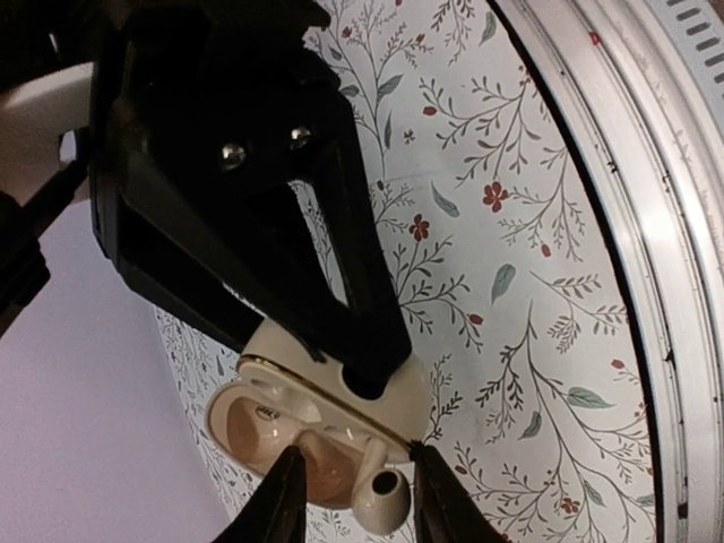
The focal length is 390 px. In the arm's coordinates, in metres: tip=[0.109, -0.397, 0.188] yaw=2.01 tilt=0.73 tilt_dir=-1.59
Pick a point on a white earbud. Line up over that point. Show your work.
White earbud: pixel (380, 492)
Going straight down, the gripper lands at: (359, 461)
Gap right in the picture: about 0.009 m
Gap up in the picture: about -0.003 m
Picture right, in the arm's axes = (cos(yaw), sin(yaw)) = (cos(2.01), sin(2.01)) = (-0.425, 0.905)
Picture up, in the arm's axes = (-sin(yaw), cos(yaw)) = (-0.905, -0.425)
Move = gap right * picture right + gap up * picture up = 0.009 * (-0.425, 0.905) + (-0.003) * (-0.905, -0.425) = (-0.001, 0.009) m
Target = tip + move = (0.109, -0.397) + (-0.001, 0.009) = (0.108, -0.388) m
Distance to move = sqrt((-0.001)^2 + 0.009^2) = 0.009 m
Lined up before the move (within 0.02 m)? 0.009 < 0.02, so yes
